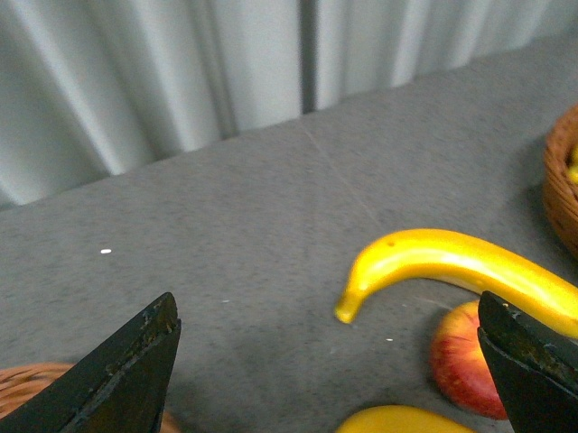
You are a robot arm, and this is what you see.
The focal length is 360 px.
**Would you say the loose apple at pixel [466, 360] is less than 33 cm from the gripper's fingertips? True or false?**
True.

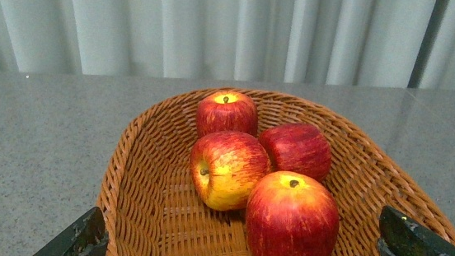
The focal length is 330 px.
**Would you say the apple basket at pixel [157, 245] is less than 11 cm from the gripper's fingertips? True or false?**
False.

